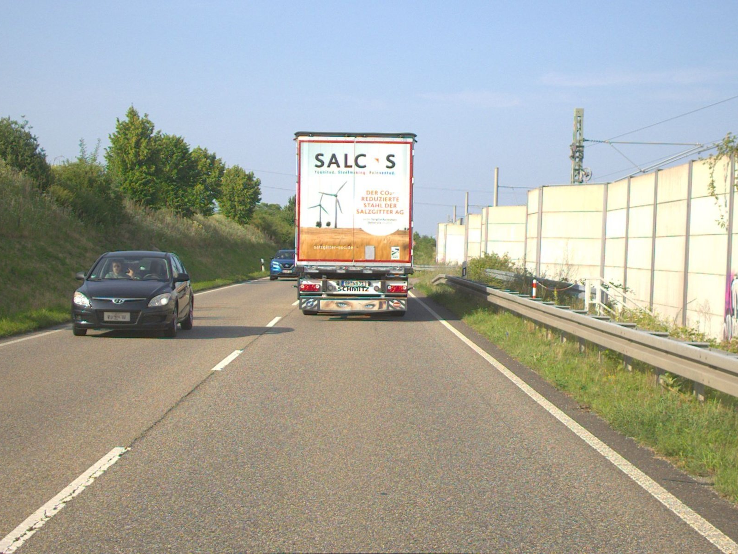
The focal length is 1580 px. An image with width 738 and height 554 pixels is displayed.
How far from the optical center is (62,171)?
216 feet

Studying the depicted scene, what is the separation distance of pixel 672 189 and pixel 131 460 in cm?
3862

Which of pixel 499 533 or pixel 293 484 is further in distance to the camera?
pixel 293 484

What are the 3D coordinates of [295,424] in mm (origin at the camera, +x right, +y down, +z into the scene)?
(-630, 1254, 13491)

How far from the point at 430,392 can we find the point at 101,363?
5015 mm

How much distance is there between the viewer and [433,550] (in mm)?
8009

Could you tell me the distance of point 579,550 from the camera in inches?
321

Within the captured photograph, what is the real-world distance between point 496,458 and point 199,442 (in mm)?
2323

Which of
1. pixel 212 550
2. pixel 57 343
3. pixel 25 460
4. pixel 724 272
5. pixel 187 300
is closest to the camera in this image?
pixel 212 550

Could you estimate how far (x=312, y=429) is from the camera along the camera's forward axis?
1333 centimetres

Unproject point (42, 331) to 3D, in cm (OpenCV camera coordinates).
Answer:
(-556, 92, 2691)

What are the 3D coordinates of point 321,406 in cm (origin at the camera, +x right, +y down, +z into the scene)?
(-46, 124, 1520)

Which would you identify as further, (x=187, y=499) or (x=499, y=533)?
(x=187, y=499)

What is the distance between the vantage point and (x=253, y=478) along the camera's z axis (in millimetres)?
10462

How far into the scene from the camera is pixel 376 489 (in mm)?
9998

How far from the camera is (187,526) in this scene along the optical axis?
8.66 metres

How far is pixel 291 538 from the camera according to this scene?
8.24 meters

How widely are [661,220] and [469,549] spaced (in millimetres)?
42469

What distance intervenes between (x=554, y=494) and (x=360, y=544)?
224 centimetres

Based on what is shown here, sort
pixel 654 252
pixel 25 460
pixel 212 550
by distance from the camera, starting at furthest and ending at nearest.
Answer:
pixel 654 252 → pixel 25 460 → pixel 212 550

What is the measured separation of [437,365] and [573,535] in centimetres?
1225

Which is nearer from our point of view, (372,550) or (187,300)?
(372,550)

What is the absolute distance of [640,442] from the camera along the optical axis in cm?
1279
